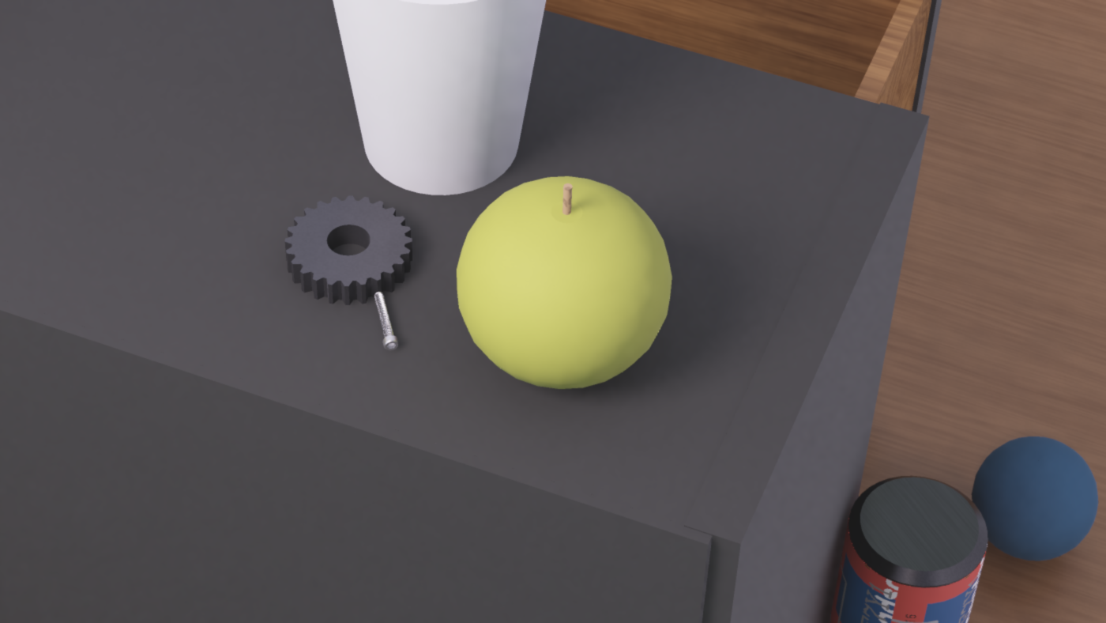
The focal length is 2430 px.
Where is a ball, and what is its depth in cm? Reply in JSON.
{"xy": [1036, 498], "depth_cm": 104.3}
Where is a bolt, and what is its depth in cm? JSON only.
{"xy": [385, 322], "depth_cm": 74.1}
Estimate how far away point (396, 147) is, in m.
0.77
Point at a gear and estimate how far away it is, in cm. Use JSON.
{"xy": [354, 269], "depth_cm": 74.9}
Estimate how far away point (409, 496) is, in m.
0.73
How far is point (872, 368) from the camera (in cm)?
87.6
